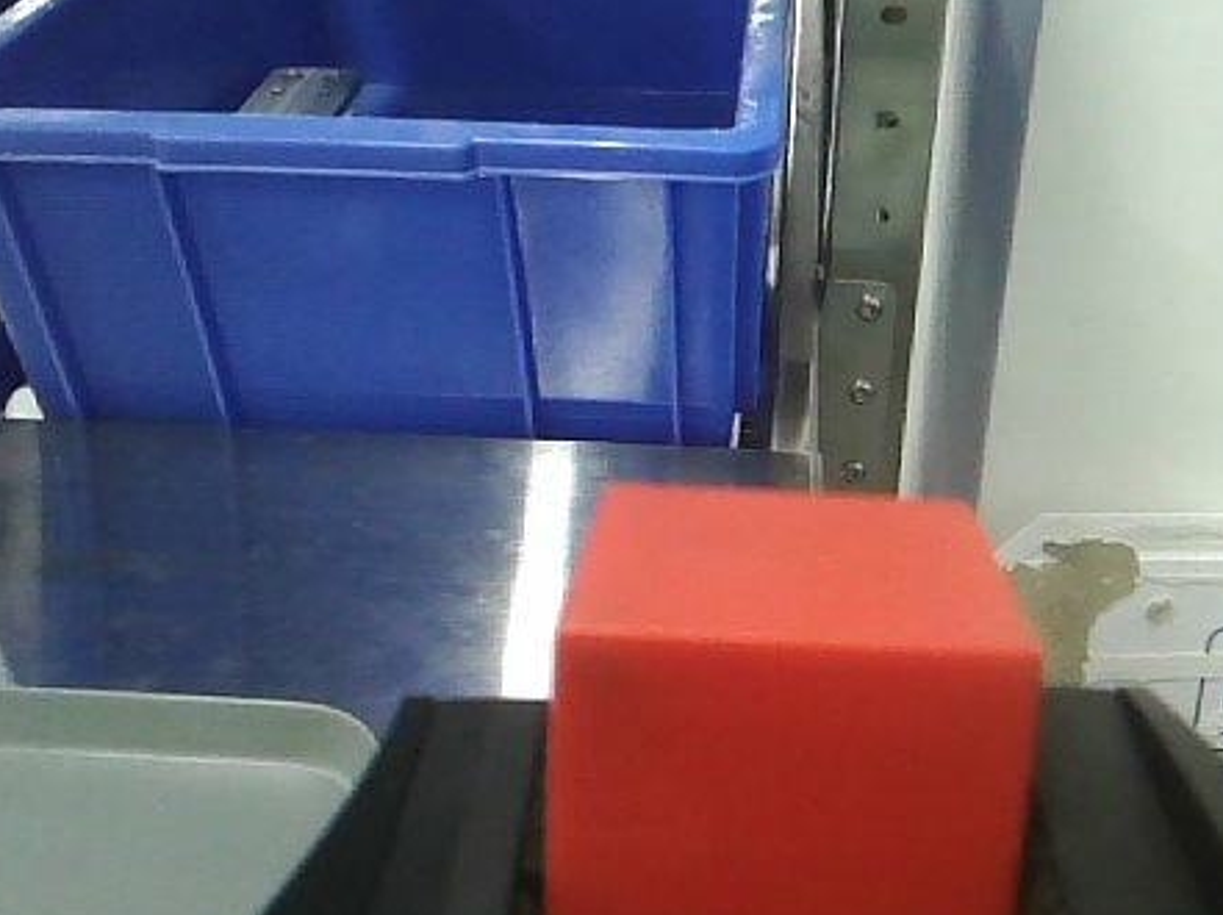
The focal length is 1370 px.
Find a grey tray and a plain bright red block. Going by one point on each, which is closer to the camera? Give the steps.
Grey tray: at (87, 841), depth ≈ 37.8 cm
Plain bright red block: at (794, 702), depth ≈ 9.1 cm
Depths: 9.1 < 37.8
Closer to the camera: plain bright red block
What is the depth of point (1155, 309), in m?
0.768
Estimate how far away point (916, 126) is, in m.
0.639
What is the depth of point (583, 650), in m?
0.089
